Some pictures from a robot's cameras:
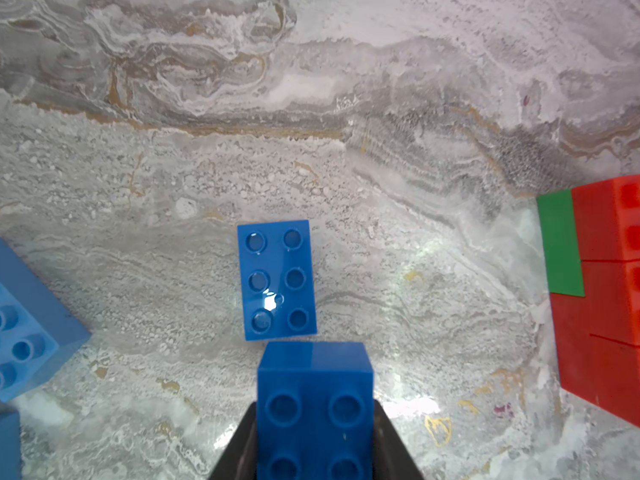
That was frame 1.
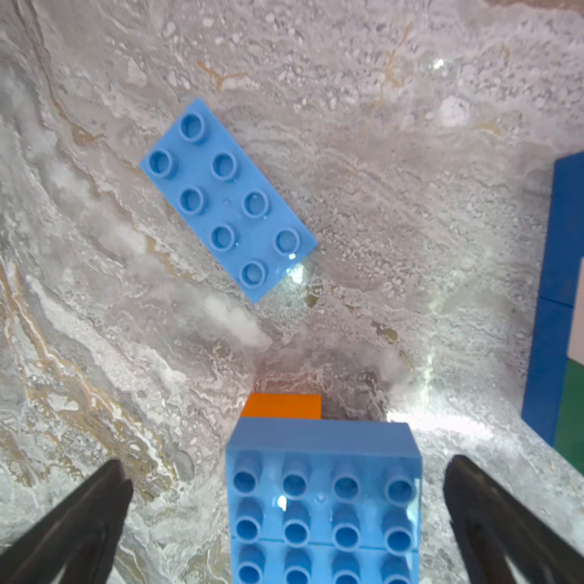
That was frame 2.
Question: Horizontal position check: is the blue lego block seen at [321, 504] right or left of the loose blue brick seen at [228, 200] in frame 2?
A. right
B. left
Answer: A.

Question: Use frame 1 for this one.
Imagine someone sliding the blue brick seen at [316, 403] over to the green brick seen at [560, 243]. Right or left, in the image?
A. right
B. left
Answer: A.

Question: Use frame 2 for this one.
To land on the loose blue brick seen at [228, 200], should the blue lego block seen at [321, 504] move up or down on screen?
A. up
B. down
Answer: A.

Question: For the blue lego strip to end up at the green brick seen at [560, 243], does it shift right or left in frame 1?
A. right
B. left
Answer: A.

